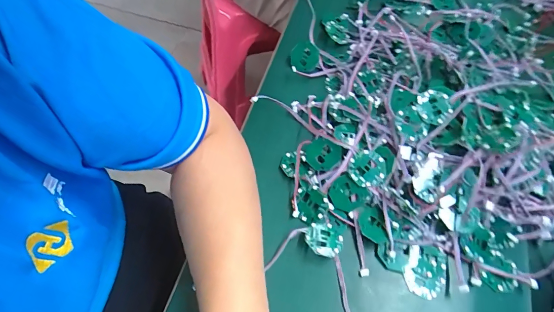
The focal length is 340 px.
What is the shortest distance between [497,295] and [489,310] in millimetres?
17

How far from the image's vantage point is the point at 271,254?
1.003ft

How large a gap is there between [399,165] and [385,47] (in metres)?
0.170

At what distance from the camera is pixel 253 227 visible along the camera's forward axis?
0.279 meters

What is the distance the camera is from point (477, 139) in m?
0.324

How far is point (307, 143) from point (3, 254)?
0.822 ft

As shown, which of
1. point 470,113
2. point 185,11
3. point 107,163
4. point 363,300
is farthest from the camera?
point 185,11

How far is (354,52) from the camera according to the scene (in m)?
0.420

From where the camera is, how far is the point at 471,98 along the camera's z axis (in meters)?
0.344

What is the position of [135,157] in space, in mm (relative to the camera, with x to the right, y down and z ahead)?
(-103, 1, 247)

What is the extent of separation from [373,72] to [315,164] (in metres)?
0.134

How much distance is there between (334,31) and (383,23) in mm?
61

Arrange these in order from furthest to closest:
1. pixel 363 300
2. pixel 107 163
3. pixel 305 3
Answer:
pixel 305 3, pixel 363 300, pixel 107 163

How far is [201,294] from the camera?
24.3cm

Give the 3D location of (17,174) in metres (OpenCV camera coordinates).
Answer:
(-0.134, 0.010, 0.175)

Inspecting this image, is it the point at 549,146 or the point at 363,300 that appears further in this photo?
the point at 549,146

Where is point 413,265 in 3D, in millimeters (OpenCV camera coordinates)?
(123, 98, 304)

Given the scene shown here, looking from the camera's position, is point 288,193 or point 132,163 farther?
point 288,193

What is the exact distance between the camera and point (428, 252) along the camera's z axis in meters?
0.310

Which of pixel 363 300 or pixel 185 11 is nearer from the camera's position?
pixel 363 300

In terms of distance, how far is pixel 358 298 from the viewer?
292 millimetres

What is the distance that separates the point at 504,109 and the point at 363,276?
22.4 centimetres

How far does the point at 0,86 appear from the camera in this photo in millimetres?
154
